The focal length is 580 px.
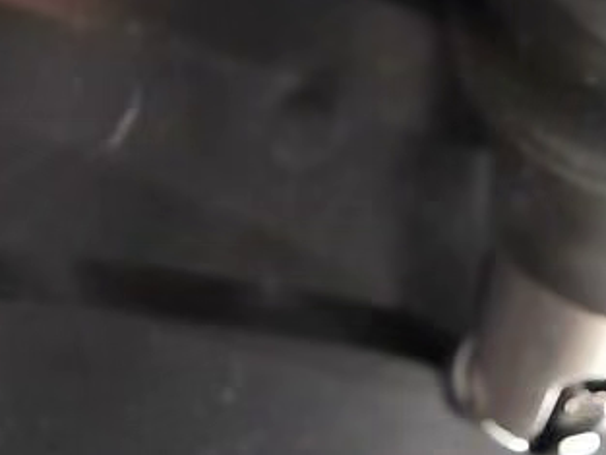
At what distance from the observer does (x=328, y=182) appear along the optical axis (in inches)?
4.86

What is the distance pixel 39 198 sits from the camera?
0.410ft

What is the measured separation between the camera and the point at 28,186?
0.125 meters

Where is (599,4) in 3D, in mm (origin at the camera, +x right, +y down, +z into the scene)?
(30, -23, 55)

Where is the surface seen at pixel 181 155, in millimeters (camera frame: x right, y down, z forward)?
(-24, -15, 124)

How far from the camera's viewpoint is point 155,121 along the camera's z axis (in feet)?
0.405

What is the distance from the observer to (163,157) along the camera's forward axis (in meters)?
0.124

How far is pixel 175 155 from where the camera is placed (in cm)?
12.4

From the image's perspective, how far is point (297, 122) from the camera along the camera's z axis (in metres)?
0.123

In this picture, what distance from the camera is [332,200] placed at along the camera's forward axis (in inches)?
4.86

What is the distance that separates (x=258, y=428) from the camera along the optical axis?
125mm
